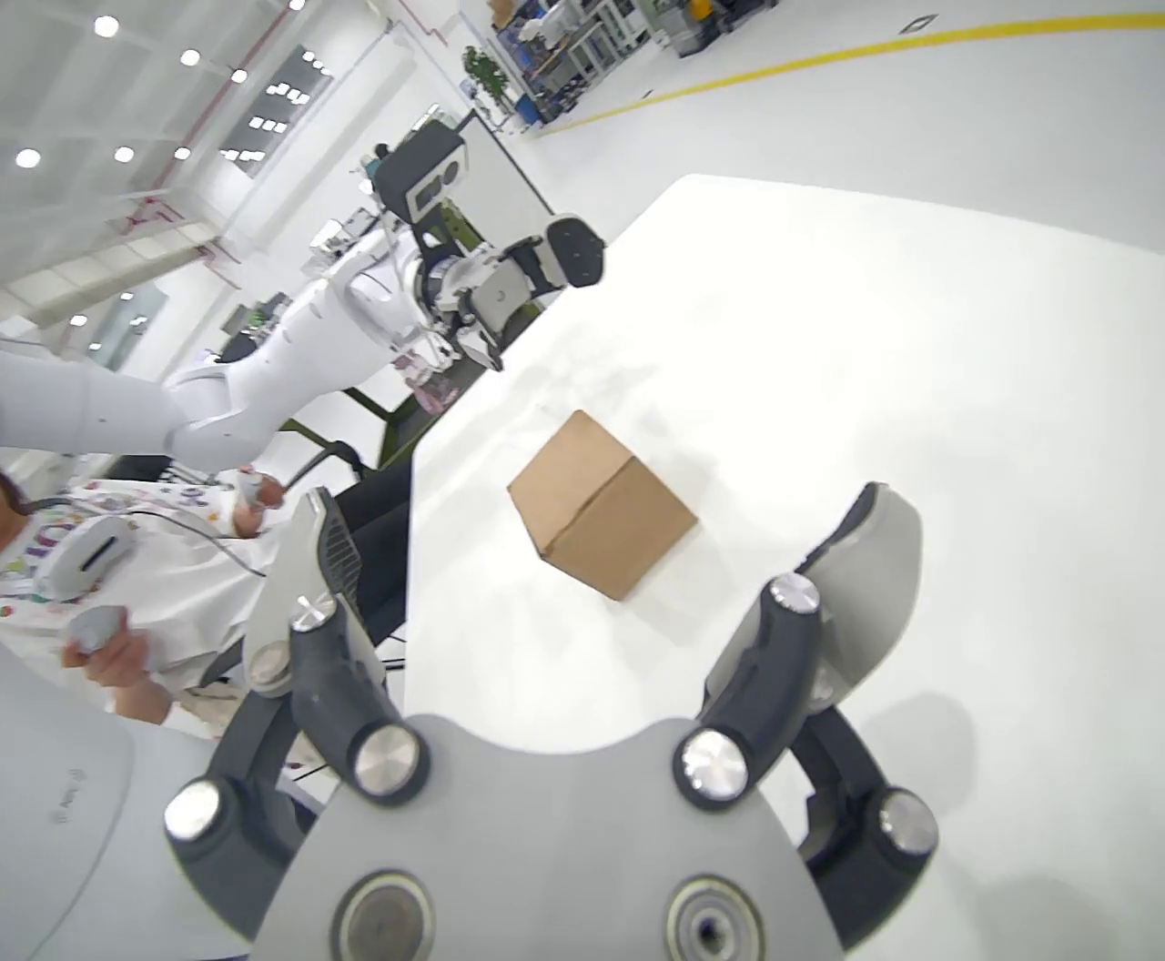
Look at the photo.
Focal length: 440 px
the depth at the brown carton located at (x=601, y=519)?
Options: 15.9 cm | 26.5 cm
26.5 cm
width of the brown carton located at (x=601, y=519)?
Options: 7.5 cm | 11.1 cm
11.1 cm
